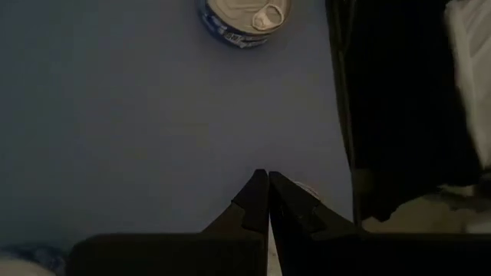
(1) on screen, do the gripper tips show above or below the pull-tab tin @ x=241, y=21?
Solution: below
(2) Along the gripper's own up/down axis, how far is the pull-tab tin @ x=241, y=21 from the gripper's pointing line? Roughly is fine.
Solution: up: 8 cm
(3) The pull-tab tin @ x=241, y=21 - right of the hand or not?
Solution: no
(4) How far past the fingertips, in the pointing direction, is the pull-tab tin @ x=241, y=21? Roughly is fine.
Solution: 13 cm
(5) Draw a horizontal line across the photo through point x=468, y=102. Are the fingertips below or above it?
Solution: below
